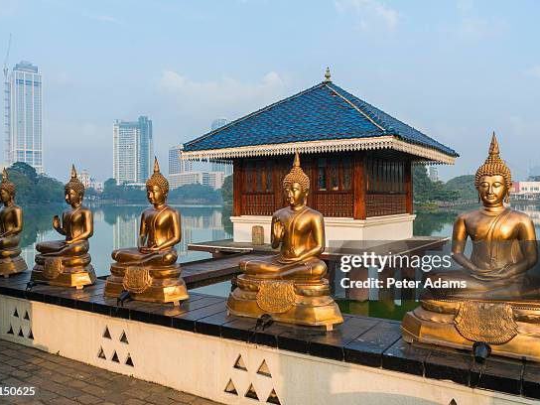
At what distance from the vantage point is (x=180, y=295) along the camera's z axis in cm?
564

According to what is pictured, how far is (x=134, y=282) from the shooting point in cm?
567

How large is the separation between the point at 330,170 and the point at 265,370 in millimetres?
8833

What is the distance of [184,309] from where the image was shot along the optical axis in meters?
5.40

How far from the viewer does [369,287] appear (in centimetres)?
1039

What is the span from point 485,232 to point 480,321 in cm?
80

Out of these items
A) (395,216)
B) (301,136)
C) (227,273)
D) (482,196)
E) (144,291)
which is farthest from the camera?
(395,216)

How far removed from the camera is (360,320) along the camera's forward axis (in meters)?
4.91

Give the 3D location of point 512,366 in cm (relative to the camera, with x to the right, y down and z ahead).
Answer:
(191, 129, 343)

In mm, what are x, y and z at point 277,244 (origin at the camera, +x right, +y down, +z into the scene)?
(87, 488, 5078)

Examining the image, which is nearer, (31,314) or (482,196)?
(482,196)

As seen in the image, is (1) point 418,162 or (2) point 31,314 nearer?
(2) point 31,314

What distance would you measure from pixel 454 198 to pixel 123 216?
3858 cm

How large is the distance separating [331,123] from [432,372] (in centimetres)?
950

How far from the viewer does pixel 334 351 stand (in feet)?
13.1

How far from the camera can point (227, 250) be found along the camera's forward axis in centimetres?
1305

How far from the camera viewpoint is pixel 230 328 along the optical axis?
4.61 m

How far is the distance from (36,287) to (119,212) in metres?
60.8

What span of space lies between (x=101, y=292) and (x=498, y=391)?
5172 millimetres

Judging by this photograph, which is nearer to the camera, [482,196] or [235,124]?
[482,196]

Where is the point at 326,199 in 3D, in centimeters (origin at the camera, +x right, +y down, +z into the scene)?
(163, -10, 1270)

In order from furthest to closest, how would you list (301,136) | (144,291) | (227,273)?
1. (301,136)
2. (227,273)
3. (144,291)

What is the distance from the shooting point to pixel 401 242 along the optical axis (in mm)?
14025
